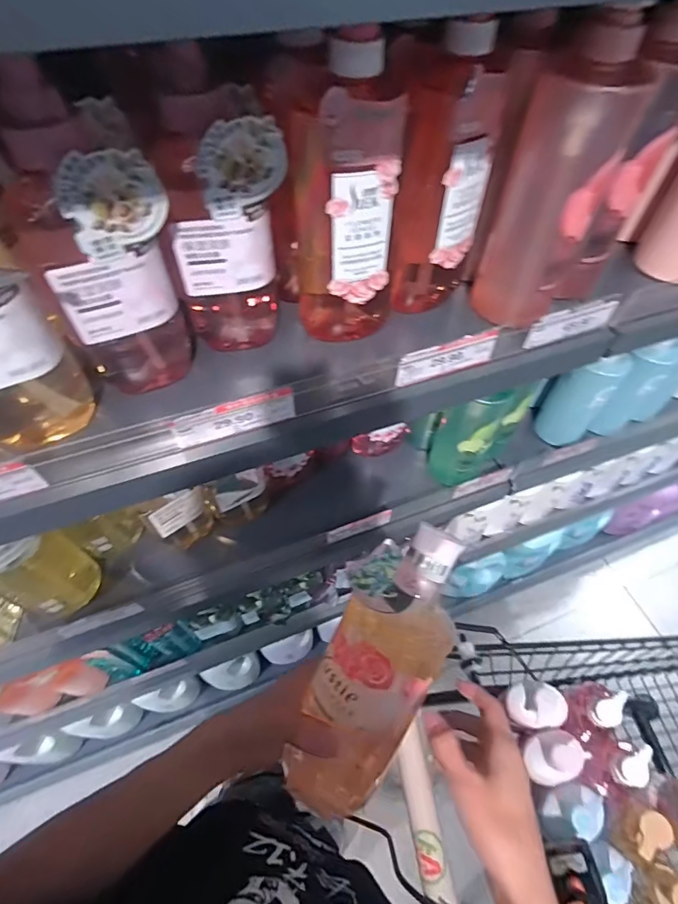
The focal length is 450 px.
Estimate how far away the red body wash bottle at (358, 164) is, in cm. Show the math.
Edge pixels: (362, 25), (334, 342)
Physical size ≈ 26.7 cm
Apparent size = sqrt((362 - 334)^2 + (342 - 25)^2) = 318 px
Depth = focal length * physical size / apparent size = 450 * 26.7 / 318 = 37.8 cm
